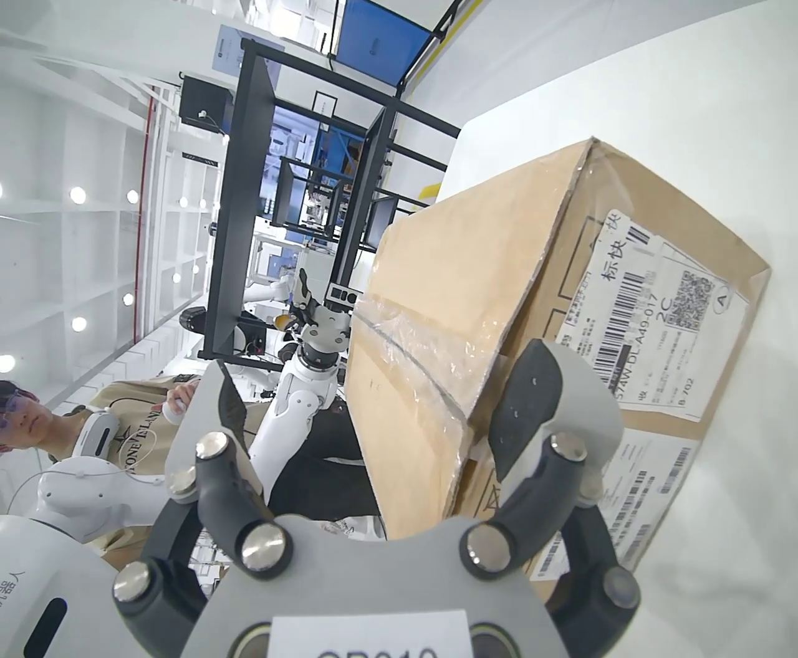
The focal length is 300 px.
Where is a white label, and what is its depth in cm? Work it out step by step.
Location: (416, 634)
Endpoints: (271, 634), (469, 634)
Size in the image = 469 - 271 = 198 px
Physical size ~ 3.1 cm
Depth = focal length * physical size / size in the image = 300 * 3.1 / 198 = 4.7 cm
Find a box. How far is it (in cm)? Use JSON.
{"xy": [580, 250], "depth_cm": 12.7}
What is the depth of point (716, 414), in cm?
16.8
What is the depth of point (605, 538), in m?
0.070
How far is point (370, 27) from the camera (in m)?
2.857
